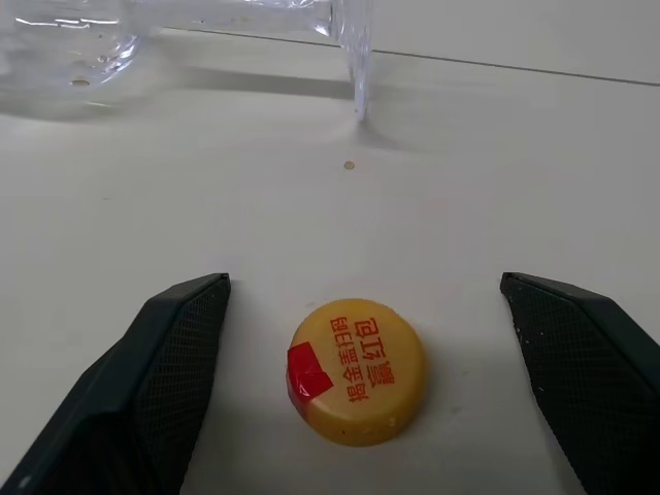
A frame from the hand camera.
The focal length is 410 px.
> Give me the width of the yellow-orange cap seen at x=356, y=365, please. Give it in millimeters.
29
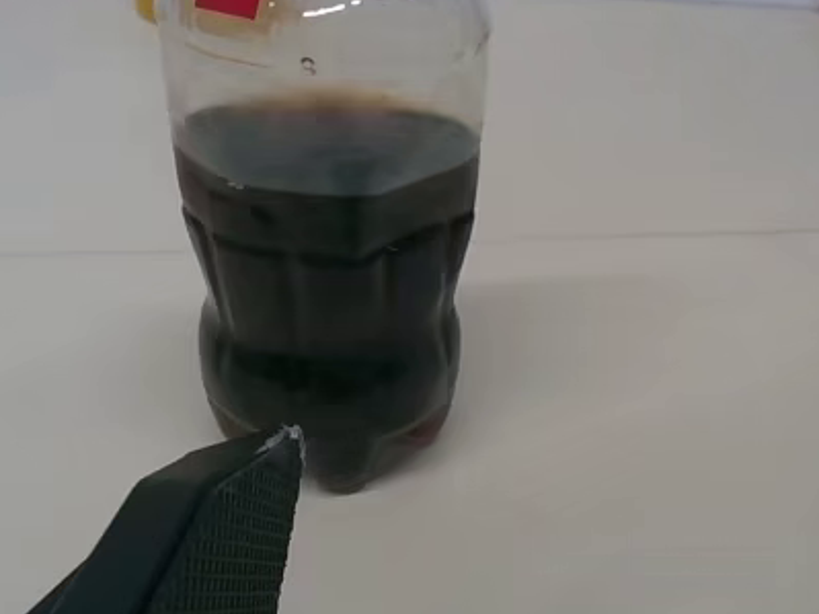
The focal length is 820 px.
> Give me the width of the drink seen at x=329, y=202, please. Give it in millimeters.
52
